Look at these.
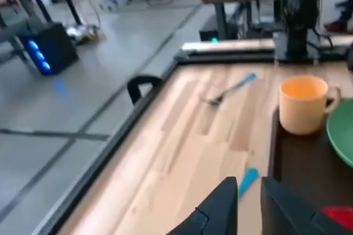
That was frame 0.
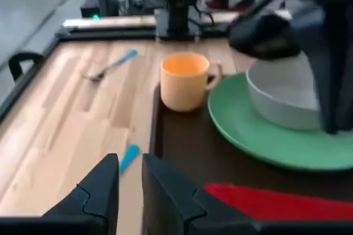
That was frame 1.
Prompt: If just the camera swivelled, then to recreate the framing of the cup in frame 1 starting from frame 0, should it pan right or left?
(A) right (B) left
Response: A

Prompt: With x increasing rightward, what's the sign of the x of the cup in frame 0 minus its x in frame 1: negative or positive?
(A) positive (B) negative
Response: A

